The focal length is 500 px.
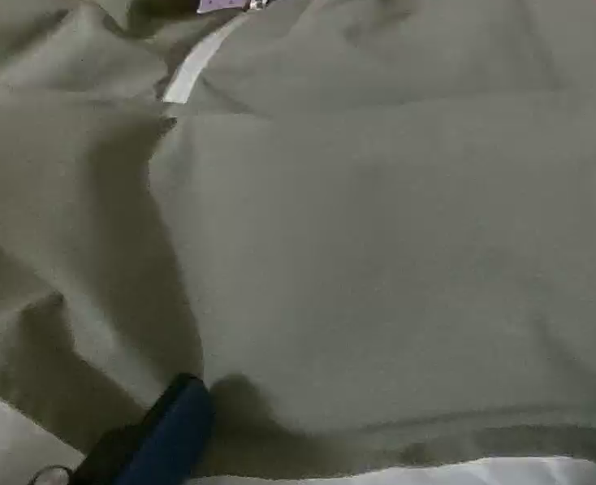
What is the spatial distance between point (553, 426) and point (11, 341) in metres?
0.130

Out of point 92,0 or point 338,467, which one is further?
point 92,0

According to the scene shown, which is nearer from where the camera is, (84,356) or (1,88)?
(84,356)

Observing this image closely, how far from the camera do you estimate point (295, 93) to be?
5.94 inches

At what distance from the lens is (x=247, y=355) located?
0.113 metres

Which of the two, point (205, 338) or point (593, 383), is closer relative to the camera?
point (593, 383)

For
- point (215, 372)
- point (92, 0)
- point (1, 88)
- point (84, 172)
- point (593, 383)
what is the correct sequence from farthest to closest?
point (92, 0), point (1, 88), point (84, 172), point (215, 372), point (593, 383)

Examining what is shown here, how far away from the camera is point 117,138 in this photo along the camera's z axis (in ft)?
0.468

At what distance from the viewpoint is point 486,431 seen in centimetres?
9.6

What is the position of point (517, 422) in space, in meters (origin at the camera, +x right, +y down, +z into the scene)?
(0.046, 0.040, 0.095)

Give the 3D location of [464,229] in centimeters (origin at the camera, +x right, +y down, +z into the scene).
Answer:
(3.7, -0.3, 10.8)

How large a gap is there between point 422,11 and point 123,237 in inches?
4.69

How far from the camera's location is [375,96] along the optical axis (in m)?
0.139

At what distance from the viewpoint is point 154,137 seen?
0.482 feet

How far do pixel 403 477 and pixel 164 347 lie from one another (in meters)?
0.062

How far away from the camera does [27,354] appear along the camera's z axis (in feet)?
0.362

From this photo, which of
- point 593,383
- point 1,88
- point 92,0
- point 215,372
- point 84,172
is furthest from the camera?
point 92,0

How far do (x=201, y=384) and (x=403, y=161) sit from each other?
7.1cm

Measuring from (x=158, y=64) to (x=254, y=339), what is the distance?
117 mm

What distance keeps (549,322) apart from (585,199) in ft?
0.103

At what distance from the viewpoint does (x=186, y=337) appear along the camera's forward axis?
11.9cm

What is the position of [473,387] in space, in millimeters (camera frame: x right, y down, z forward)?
(36, 31, 98)

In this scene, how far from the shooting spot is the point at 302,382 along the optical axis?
10.8cm
